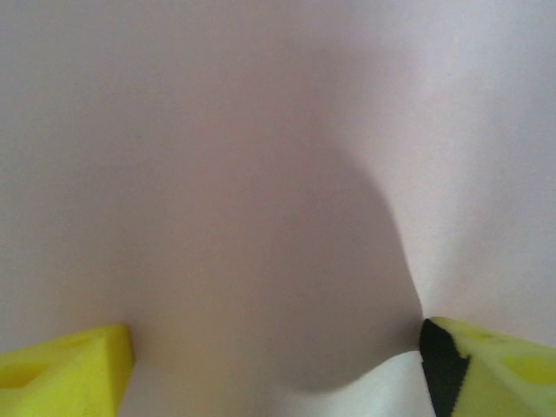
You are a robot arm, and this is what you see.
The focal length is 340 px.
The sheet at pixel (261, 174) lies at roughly 3.2 in from the camera.
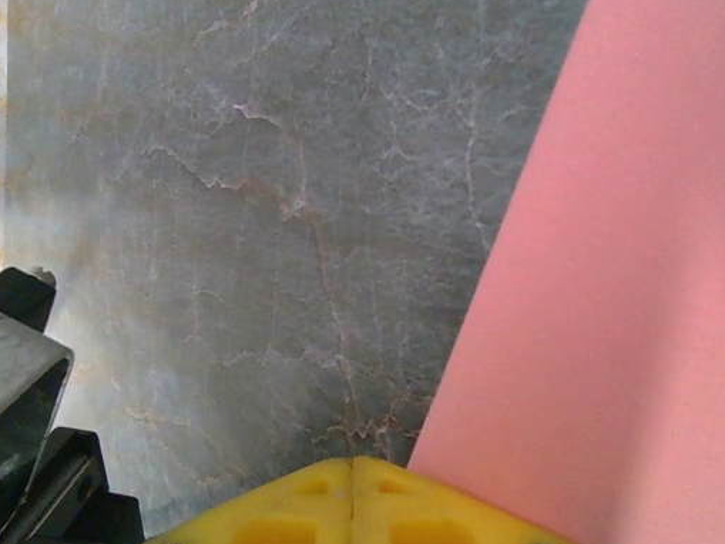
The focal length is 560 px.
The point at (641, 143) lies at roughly 2.7 in from the camera.
